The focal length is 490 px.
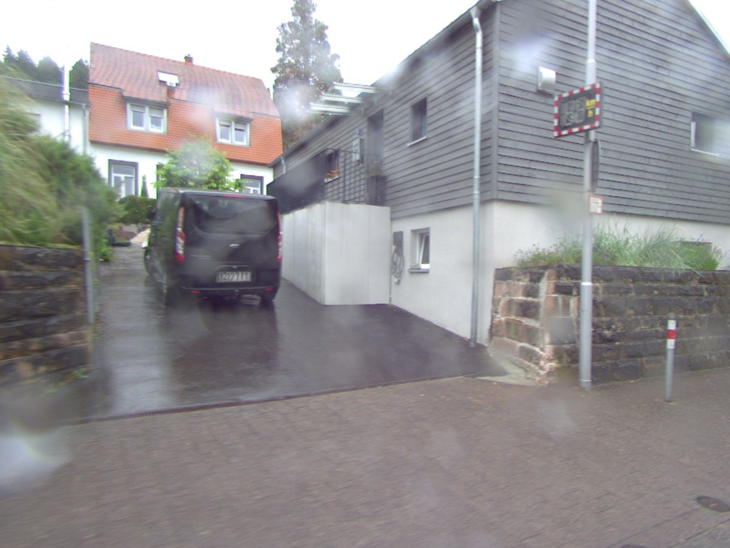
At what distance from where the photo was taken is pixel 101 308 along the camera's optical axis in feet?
25.7

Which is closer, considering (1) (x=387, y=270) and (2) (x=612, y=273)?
(2) (x=612, y=273)

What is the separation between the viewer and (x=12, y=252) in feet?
15.3

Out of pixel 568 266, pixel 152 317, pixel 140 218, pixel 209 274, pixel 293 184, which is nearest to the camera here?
pixel 568 266

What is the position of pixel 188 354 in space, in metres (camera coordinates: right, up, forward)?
(-2.82, -1.24, 8.02)

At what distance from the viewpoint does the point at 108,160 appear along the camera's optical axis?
27394mm

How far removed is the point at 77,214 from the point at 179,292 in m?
2.85

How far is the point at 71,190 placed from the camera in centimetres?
621

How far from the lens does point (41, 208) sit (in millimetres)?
5451

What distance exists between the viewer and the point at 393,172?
979 cm

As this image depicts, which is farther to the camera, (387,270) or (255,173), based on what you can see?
(255,173)

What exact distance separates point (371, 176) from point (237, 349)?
13.6 ft

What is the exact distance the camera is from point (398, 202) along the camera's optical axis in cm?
960

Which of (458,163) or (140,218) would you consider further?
(140,218)

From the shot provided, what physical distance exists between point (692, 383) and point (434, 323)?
3.87 m

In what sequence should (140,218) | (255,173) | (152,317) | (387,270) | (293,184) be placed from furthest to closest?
(255,173), (140,218), (293,184), (387,270), (152,317)

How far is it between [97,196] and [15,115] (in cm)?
120

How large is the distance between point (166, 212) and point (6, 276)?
11.4 ft

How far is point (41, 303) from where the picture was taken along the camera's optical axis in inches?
193

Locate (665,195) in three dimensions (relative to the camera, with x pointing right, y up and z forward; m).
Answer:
(5.62, 1.41, 8.77)

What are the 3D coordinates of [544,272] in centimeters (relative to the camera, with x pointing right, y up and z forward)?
(225, 2, 595)

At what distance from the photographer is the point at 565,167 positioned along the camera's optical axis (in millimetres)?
7619

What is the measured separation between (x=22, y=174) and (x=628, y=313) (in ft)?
23.4
